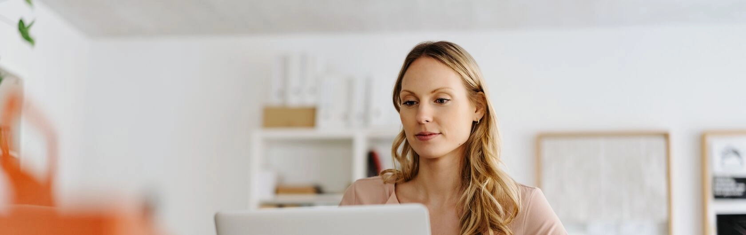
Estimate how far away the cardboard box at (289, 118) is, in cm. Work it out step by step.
Opposite edges: (262, 116), (316, 118)
Real size ≈ 30.4 cm
Apparent size = √((316 - 262)² + (118 - 116)²) = 54 px
Focal length ≈ 690 px
Distance from the camera = focal length × real size / apparent size = 690 × 30.4 / 54 = 388.4 cm
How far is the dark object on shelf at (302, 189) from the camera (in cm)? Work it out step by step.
Opposite edges: (274, 189), (322, 189)
Real size ≈ 26.5 cm
Apparent size = 322 - 274 = 48 px
Distance from the camera = focal length × real size / apparent size = 690 × 26.5 / 48 = 380.9 cm
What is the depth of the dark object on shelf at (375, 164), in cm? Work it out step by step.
Opposite edges: (374, 150), (375, 176)
Real size ≈ 14.4 cm
Apparent size = √((375 - 374)² + (176 - 150)²) = 26 px
Distance from the camera = focal length × real size / apparent size = 690 × 14.4 / 26 = 382.2 cm
